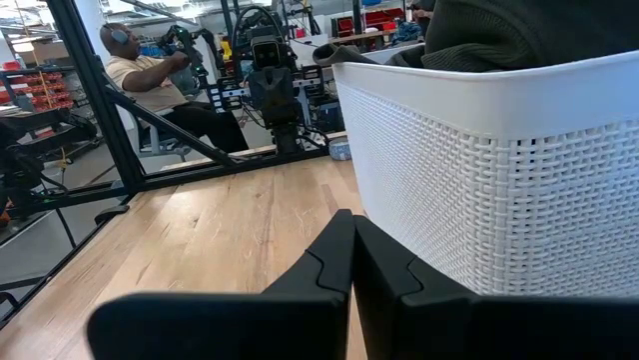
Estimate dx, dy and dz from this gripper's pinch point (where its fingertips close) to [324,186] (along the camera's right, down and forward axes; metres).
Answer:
(0.003, -0.008, 0.485)

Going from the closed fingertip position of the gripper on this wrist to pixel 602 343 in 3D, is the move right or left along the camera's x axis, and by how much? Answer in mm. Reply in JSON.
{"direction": "right", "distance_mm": 21}

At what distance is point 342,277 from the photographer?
0.214 feet

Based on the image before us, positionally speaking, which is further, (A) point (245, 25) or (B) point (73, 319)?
(A) point (245, 25)

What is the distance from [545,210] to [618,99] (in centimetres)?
4.9

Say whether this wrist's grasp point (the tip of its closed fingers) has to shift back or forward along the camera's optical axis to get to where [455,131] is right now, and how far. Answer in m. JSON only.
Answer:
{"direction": "forward", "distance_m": 0.045}

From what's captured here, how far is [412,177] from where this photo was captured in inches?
9.04

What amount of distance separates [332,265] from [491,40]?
17.6 centimetres

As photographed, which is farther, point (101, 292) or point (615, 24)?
point (101, 292)

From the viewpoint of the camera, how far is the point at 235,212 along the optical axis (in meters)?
0.56

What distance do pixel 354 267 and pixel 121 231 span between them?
60.1cm

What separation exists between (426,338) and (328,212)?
0.46 meters

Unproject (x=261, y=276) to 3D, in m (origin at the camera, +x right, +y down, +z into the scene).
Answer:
(-0.067, 0.114, 0.387)

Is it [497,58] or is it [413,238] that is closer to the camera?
[497,58]

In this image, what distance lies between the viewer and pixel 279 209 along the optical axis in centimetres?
54.5

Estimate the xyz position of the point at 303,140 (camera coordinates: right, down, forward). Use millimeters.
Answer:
(-34, -95, 771)

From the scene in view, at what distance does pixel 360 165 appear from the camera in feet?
1.27

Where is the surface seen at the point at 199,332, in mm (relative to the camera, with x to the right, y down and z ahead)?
(-13, 17, 36)

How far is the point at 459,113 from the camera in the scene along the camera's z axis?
0.14 meters

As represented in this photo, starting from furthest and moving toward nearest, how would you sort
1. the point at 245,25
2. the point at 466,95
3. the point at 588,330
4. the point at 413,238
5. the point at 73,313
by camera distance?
the point at 245,25 → the point at 73,313 → the point at 413,238 → the point at 466,95 → the point at 588,330

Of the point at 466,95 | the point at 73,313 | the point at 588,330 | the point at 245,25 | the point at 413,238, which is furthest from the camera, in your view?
the point at 245,25

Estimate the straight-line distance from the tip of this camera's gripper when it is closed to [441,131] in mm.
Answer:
90

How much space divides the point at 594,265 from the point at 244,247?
0.39 meters

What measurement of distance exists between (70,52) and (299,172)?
0.51 meters

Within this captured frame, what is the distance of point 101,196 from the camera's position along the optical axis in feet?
2.45

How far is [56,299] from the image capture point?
0.41m

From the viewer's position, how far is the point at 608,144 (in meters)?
0.13
